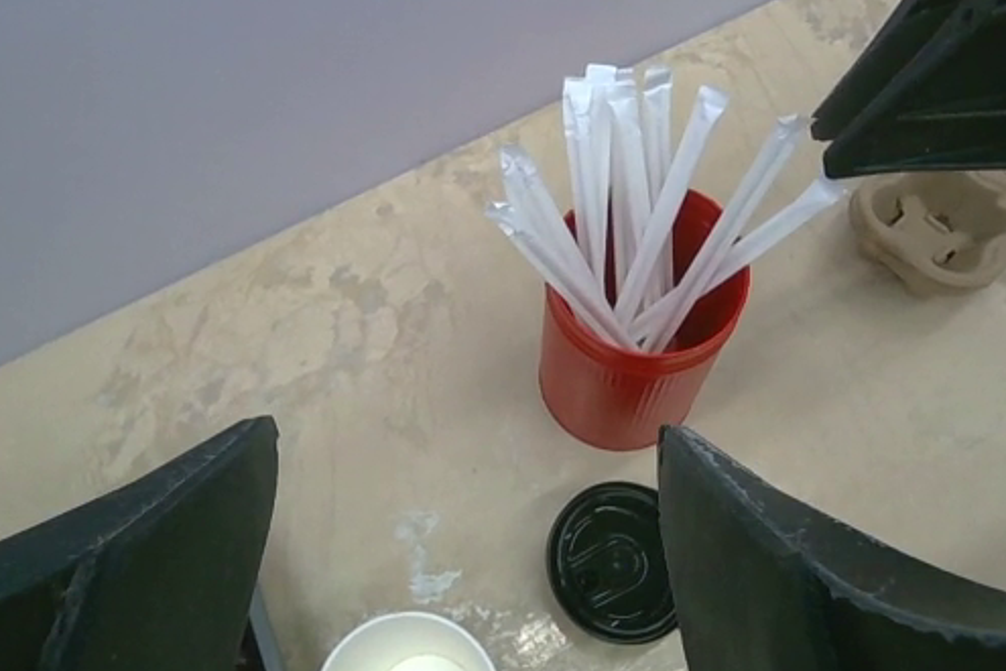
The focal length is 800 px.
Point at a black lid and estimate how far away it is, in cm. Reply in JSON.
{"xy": [608, 578], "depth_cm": 45.4}
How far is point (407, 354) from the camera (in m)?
0.55
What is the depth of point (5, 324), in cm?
52.7
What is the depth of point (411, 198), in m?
0.61
